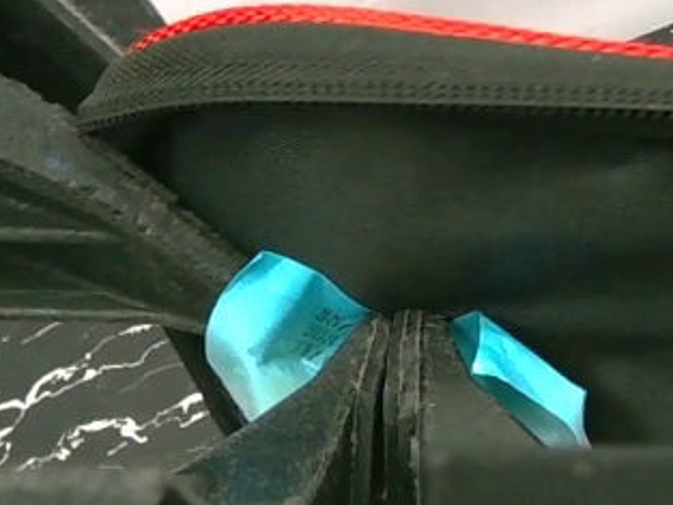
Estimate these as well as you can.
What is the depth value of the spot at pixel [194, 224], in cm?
13.4
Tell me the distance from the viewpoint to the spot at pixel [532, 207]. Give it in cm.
11.1
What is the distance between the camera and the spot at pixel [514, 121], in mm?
99
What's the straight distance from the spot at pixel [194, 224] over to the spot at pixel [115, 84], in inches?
1.0
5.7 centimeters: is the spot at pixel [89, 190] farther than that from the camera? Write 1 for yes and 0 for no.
1
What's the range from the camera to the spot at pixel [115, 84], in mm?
120
